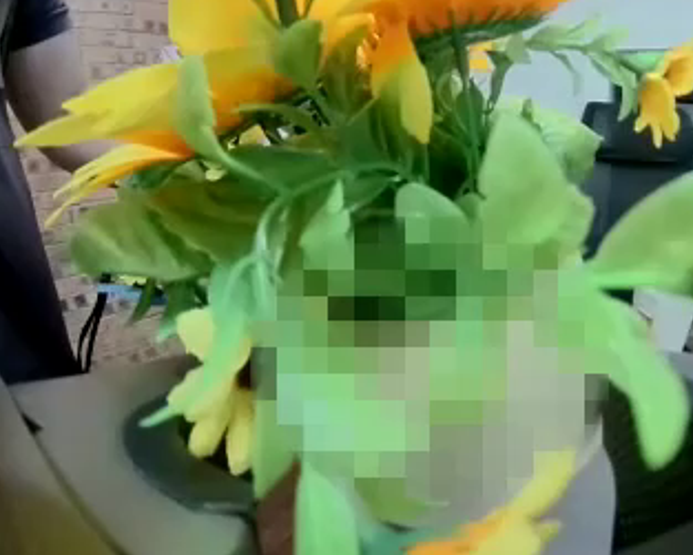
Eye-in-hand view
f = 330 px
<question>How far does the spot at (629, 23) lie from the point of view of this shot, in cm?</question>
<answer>About 60.8 cm.</answer>
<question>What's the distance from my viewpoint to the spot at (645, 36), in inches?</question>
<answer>23.2 in.</answer>
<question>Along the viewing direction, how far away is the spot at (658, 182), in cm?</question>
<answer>62.6 cm from the camera.</answer>
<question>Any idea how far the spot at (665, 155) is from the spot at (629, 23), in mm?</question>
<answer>About 529 mm.</answer>
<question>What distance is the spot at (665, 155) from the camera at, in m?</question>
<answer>The depth is 0.593 m.</answer>
